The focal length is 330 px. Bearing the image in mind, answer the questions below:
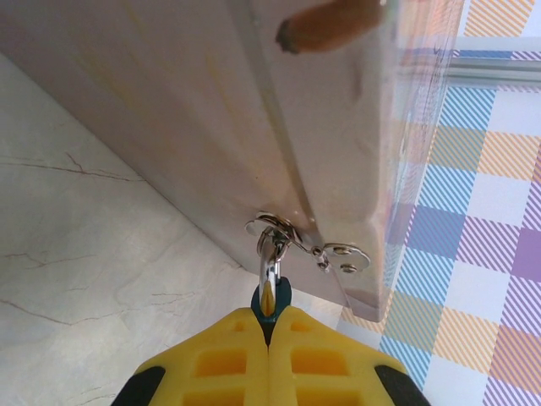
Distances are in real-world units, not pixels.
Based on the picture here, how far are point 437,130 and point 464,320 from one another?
14.68 inches

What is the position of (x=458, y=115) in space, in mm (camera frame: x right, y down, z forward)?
(397, -182, 676)

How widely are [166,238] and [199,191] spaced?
1.67 inches

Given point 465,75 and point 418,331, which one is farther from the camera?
point 465,75

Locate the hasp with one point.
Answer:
(338,254)

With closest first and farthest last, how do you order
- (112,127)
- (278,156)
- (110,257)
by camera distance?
(278,156)
(112,127)
(110,257)

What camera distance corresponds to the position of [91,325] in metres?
0.116

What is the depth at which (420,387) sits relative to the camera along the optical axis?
0.589 meters

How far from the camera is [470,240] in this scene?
0.615 metres

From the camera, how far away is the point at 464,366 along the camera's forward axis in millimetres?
573

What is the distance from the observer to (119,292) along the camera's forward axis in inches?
4.90

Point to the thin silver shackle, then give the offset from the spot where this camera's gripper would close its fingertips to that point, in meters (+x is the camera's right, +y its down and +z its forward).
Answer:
[268,255], offset (0.000, -0.020, 0.002)

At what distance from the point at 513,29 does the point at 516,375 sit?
0.586 meters

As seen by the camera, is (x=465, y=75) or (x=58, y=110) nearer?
(x=58, y=110)

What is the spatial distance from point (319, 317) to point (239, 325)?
1.304 feet

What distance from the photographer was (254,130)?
62 mm

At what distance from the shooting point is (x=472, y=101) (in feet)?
2.207

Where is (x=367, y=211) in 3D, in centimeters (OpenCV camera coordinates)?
(2.2, 0.2, 7.3)

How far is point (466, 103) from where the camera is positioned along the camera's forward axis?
0.677 metres
